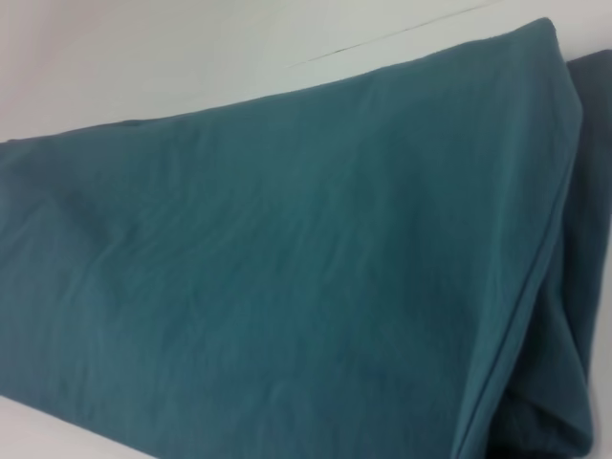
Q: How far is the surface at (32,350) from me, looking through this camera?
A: 38.6 cm
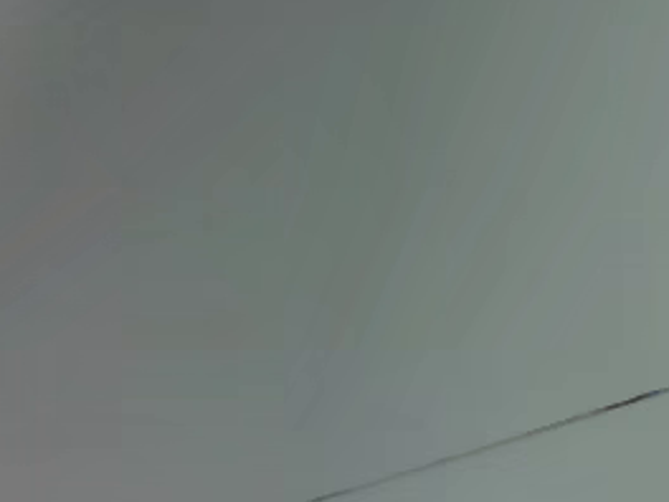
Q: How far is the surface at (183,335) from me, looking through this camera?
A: 59.3 cm
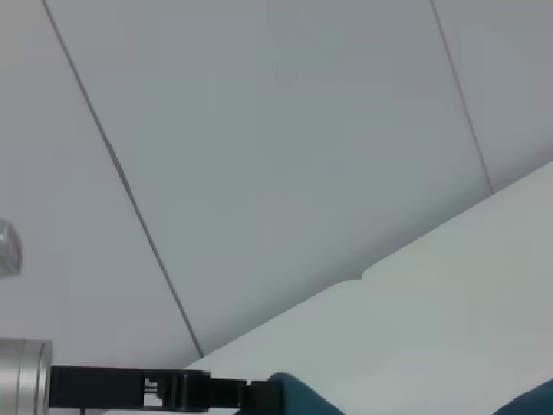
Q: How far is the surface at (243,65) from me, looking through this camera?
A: 86.6 cm
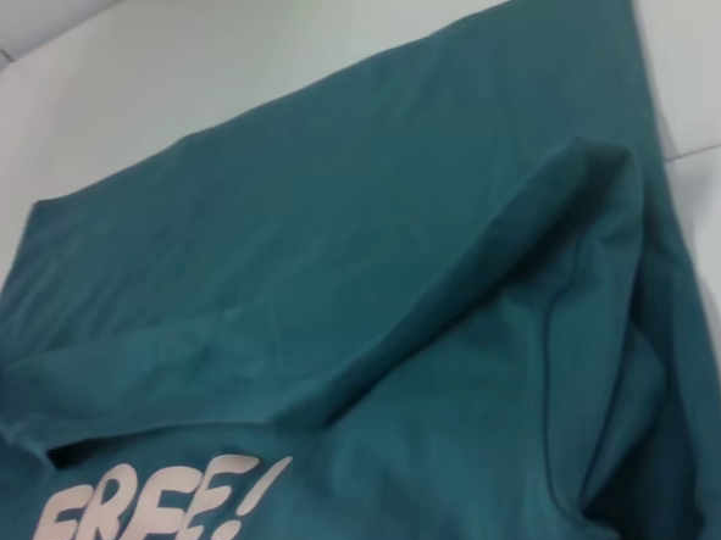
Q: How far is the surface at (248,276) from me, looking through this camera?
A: 45.6 cm
